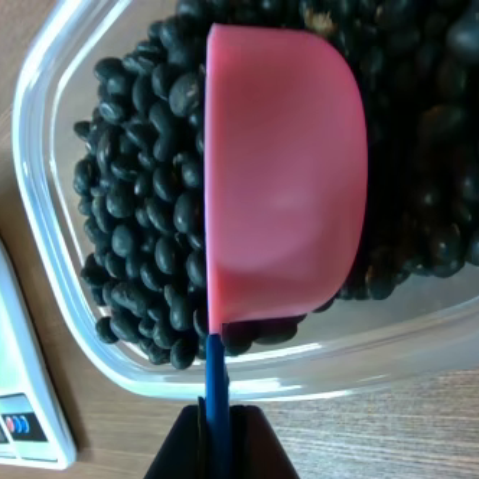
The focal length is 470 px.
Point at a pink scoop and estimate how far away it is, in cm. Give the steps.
Location: (280, 173)
Edge pixels: (205, 181), (367, 181)
Size in the image = 367 − 205 = 162 px
Actual size ≈ 3.5 cm
Distance = focal length × actual size ÷ size in the image = 470 × 3.5 ÷ 162 = 10.2 cm
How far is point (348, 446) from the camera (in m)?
0.19
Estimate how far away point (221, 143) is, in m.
0.09
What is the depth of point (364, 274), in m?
0.12
